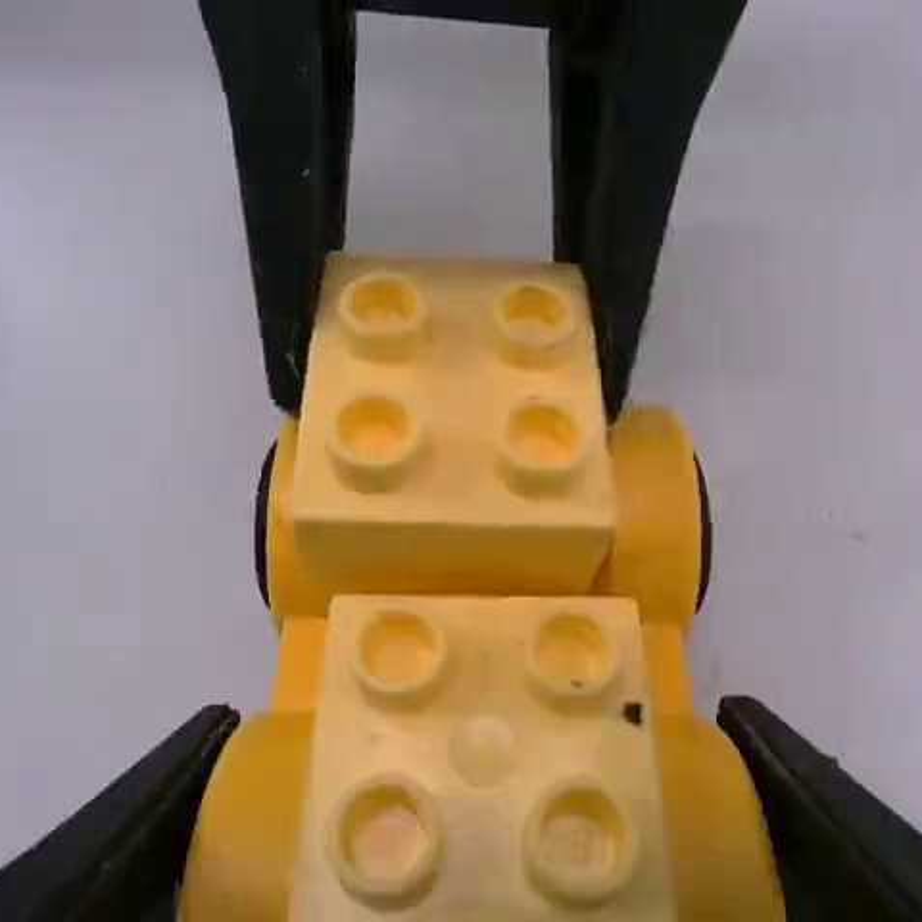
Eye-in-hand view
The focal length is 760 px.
Sweeping a ruler's edge bottom-to-top across the picture, which object does it meet first, the wheels or the raised block at (448,404)?
Options: the raised block | the wheels
the wheels
Which of the low block at (481,750) or the wheels does not have the other one to its left, from the camera's view?
Options: the wheels | the low block
the wheels
In a left-right mirrored copy of the photo, which side of the wheels is the raised block at (448,404) on, left or right?
Options: right | left
left
